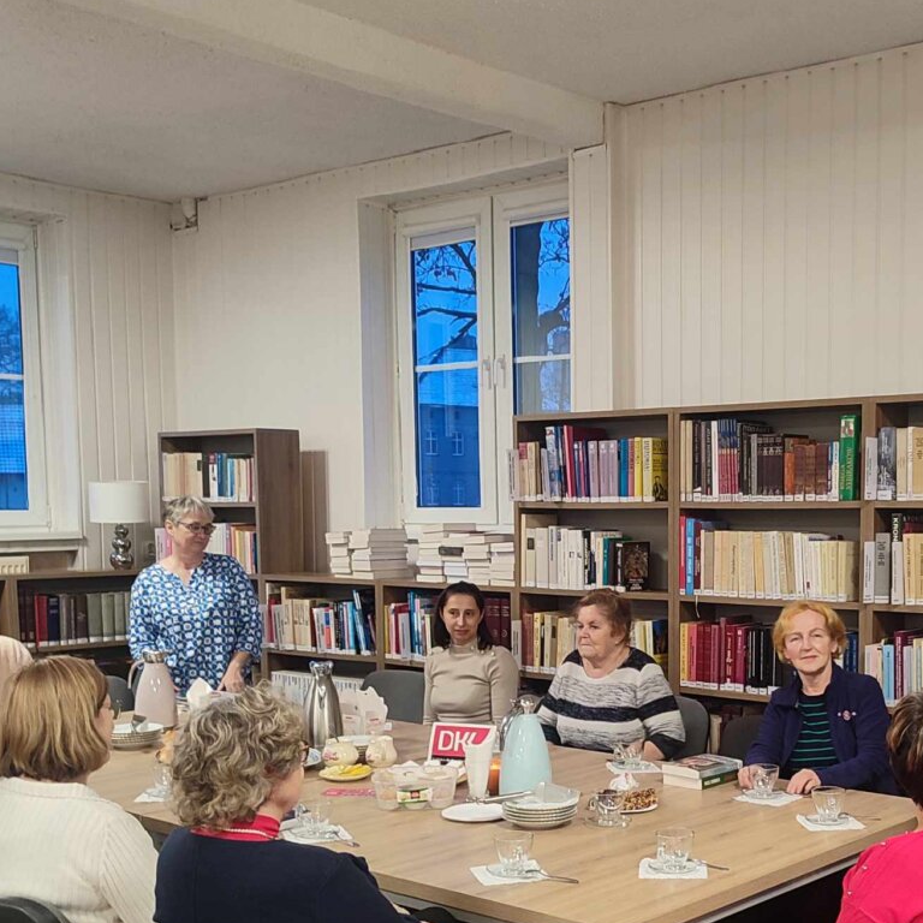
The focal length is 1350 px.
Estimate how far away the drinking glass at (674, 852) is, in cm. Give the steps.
Endpoints: (674, 828), (674, 871)
Physical size ~ 9.0 cm
Apparent size = 871 - 828 = 43 px
Distance from the camera = focal length * physical size / apparent size = 1350 * 9.0 / 43 = 282.6 cm
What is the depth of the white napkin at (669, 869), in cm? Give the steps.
Endpoints: (638, 868), (708, 870)
Physical size ~ 14.3 cm
Apparent size = sqrt((708 - 638)**2 + (870 - 868)**2) = 70 px
Distance from the camera = focal length * physical size / apparent size = 1350 * 14.3 / 70 = 275.8 cm
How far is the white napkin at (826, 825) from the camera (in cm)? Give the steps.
Endpoints: (798, 823), (864, 824)
Physical size ~ 15.5 cm
Apparent size = sqrt((864 - 798)**2 + (824 - 823)**2) = 66 px
Distance from the camera = focal length * physical size / apparent size = 1350 * 15.5 / 66 = 317.0 cm
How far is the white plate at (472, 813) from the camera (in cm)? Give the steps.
Endpoints: (441, 813), (503, 813)
Physical size ~ 15.3 cm
Apparent size = 503 - 441 = 62 px
Distance from the camera = focal length * physical size / apparent size = 1350 * 15.3 / 62 = 333.1 cm
